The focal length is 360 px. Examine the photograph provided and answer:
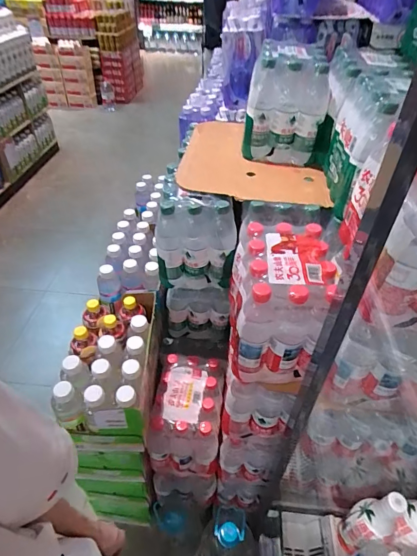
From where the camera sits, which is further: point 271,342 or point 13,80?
point 13,80

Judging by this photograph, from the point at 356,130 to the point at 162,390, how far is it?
2.442ft

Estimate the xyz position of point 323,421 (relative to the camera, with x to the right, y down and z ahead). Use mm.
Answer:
(232, 289, 735)

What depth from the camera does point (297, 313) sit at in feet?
2.03

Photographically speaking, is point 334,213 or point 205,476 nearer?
point 334,213

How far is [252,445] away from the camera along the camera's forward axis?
0.87 metres

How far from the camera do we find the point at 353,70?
0.83m

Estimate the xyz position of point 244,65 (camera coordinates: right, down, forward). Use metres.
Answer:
(0.111, -0.650, 1.112)

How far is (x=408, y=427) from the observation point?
28.60 inches

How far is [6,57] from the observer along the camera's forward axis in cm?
222.7

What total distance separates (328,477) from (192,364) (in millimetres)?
442

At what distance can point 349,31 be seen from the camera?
39.14 inches

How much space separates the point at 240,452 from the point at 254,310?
1.517 feet

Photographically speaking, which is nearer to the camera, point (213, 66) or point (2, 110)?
point (213, 66)

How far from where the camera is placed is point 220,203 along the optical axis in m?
0.77

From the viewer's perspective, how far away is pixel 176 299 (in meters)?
0.96

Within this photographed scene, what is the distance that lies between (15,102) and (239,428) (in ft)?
8.51

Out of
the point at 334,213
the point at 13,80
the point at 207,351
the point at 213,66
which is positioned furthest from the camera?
the point at 13,80

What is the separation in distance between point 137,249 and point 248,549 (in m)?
0.93

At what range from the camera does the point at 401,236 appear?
0.46 meters

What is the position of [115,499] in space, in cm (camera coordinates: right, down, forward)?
(-28.5, 68.3, 112.0)

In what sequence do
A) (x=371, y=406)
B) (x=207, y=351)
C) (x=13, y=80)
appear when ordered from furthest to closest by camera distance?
(x=13, y=80) > (x=207, y=351) > (x=371, y=406)

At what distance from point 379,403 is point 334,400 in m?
0.08
